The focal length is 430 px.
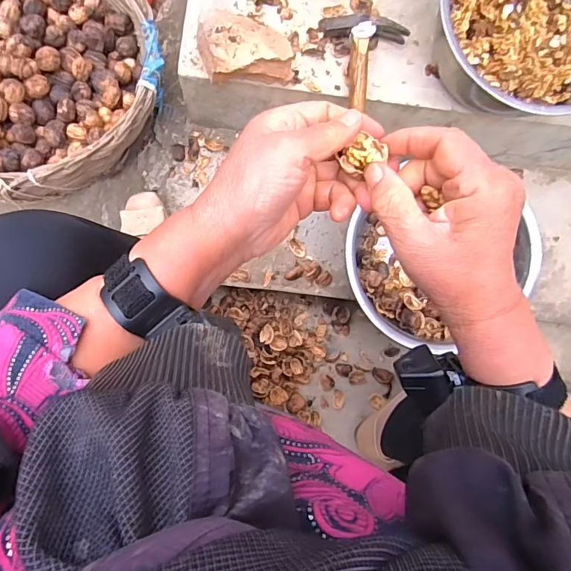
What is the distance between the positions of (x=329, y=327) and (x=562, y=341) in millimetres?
445

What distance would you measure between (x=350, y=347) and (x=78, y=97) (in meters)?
0.635

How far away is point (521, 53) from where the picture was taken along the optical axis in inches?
23.25

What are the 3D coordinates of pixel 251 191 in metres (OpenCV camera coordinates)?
(-0.021, -0.055, 0.249)

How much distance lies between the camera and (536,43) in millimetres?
598

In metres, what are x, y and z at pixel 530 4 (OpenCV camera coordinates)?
(0.310, -0.361, 0.590)

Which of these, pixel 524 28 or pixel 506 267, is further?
pixel 524 28

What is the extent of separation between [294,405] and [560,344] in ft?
1.729

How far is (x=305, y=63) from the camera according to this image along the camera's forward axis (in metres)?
0.618

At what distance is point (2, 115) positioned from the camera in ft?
1.914

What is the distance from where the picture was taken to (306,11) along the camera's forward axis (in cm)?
62.1

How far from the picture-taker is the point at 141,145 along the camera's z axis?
73.3 cm

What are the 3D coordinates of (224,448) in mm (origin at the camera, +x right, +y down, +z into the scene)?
(-23, 60, 157)

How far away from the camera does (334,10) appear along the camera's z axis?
0.626 meters

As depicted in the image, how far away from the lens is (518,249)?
76.6 cm

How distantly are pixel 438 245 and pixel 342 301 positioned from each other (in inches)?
22.05

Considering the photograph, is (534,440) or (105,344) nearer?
(534,440)

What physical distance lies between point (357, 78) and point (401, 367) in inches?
17.13

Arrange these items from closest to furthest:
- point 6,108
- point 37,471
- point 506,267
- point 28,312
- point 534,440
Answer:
point 37,471, point 534,440, point 28,312, point 506,267, point 6,108

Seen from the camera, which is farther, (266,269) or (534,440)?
(266,269)

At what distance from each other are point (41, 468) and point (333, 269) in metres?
0.658

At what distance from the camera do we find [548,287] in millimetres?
833

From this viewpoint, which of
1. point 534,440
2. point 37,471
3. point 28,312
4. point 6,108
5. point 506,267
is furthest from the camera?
point 6,108
